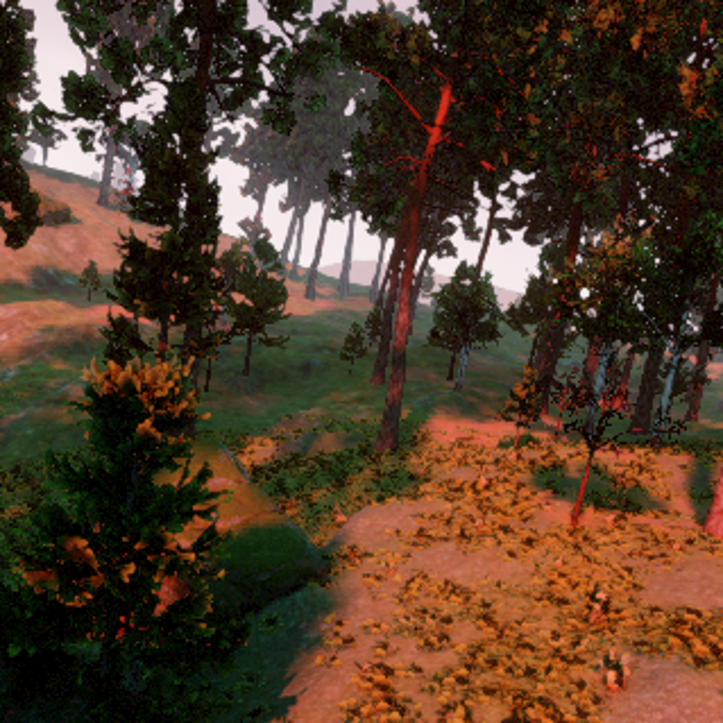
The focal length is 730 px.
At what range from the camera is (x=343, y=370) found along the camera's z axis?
54236 millimetres

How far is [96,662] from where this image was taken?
14.9 m

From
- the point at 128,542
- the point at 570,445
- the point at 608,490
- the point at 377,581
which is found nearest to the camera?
the point at 128,542

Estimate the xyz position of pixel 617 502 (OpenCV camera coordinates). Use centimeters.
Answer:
(931, 514, 2480)

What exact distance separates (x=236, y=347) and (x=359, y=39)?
26834mm

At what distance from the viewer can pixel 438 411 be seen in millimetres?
41516

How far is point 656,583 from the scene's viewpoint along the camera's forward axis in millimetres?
17414

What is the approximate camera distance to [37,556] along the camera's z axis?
12229mm

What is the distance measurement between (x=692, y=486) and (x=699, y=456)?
2.60 meters

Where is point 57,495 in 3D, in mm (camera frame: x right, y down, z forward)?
(-12676, 5965, 31946)

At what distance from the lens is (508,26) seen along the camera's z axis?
32.7m

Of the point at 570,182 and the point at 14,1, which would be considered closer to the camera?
the point at 14,1

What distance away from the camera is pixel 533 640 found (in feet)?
50.3

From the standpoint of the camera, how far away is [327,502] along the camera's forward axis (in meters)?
28.0

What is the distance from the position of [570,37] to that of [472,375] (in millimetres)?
29744

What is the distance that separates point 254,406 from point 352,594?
27643 millimetres

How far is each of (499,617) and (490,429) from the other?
23.9 meters

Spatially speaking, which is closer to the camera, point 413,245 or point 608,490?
point 608,490

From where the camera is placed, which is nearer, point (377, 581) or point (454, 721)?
point (454, 721)

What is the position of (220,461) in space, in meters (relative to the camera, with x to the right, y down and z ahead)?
(-4.41, 3.42, 23.97)

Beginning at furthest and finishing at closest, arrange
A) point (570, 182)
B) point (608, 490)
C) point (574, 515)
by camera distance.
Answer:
point (570, 182) → point (608, 490) → point (574, 515)

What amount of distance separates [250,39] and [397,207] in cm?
1193

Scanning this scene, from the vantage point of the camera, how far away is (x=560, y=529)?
66.6 feet
